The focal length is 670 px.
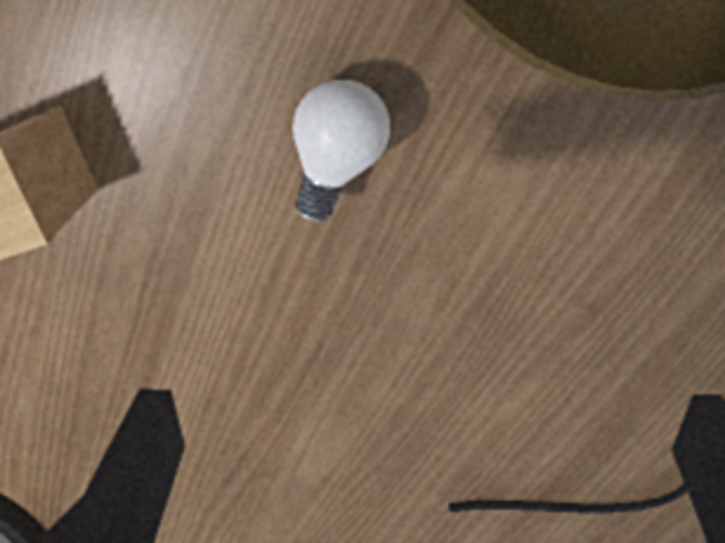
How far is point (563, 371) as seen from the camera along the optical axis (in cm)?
27.5

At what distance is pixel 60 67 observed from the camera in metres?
0.219

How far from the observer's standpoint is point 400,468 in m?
0.309

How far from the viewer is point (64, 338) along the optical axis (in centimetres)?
28.2

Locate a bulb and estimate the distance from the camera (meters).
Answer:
[336,142], 0.198 meters

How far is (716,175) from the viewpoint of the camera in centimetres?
22.6

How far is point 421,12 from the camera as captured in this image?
206 mm
